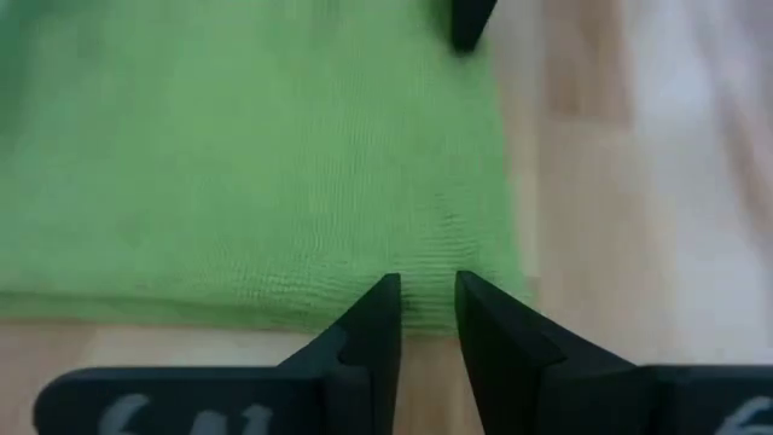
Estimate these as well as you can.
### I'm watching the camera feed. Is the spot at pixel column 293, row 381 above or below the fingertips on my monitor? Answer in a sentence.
The spot at pixel column 293, row 381 appears below the fingertips in the picture.

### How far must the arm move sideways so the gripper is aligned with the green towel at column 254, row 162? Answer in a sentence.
My estimate is 5.7 centimeters left.

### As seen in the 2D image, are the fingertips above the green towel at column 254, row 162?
No.

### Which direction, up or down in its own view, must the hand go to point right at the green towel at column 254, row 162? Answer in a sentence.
It has to go up to point at the green towel at column 254, row 162.

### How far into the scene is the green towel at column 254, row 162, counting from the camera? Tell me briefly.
Roughly 13.4 centimeters from the viewpoint.

